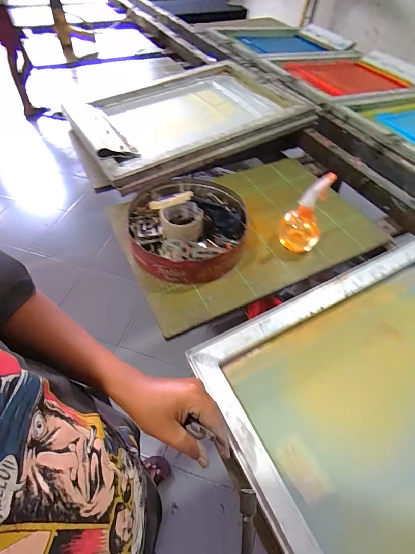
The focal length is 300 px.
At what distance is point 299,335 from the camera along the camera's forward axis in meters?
0.549

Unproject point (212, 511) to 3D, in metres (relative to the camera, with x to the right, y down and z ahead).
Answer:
(0.018, 0.856, 1.104)

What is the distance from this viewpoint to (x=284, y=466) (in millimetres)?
429

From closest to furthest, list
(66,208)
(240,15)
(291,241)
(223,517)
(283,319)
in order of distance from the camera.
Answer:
(283,319)
(291,241)
(223,517)
(240,15)
(66,208)

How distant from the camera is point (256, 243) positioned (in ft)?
2.345

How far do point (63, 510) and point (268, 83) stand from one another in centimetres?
119.0

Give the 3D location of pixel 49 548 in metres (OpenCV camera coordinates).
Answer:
(-0.116, 0.199, 0.222)

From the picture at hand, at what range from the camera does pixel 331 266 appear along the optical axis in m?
0.675

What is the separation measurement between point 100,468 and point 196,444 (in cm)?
9.9

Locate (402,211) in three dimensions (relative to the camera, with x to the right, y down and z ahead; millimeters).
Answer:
(495, -167, 769)

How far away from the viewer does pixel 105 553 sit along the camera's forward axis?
0.263m

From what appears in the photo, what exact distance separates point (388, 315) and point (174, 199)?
1.531 ft

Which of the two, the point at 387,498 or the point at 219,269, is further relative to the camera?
the point at 219,269

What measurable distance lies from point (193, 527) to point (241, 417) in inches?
37.20

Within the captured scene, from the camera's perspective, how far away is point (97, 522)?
26.3 cm

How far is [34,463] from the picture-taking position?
0.239 m

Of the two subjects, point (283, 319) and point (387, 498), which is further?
point (283, 319)

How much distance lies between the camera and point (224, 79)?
108.6 centimetres

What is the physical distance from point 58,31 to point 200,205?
4.972 ft

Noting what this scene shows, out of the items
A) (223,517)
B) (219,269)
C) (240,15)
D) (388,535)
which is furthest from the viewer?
(240,15)

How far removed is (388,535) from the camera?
0.382 m

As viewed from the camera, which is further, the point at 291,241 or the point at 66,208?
the point at 66,208

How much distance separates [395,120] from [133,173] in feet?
3.320
